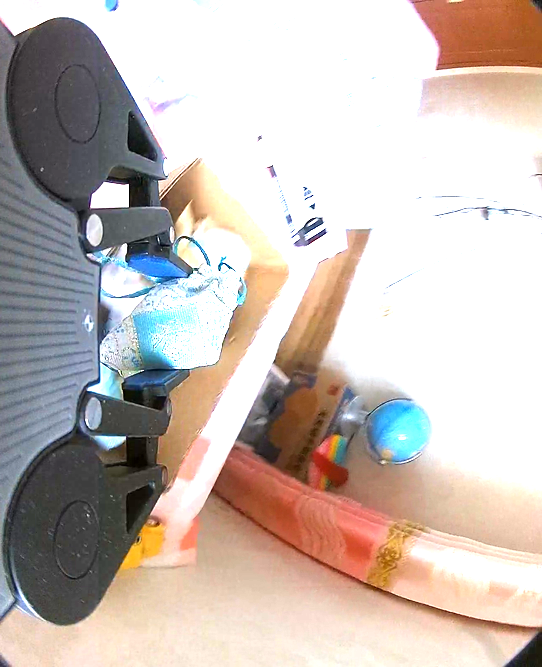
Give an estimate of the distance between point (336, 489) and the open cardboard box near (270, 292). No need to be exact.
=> It's about 950mm.
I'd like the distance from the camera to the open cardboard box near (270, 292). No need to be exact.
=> Depth: 279mm.
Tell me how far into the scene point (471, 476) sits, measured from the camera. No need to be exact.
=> About 709mm from the camera.
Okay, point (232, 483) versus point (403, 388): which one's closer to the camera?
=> The closer one is point (232, 483).
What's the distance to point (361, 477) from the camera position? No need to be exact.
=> Depth: 936mm.
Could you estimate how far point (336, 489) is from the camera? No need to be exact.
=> It's about 956mm away.
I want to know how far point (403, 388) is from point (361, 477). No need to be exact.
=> Around 352mm, point to point.
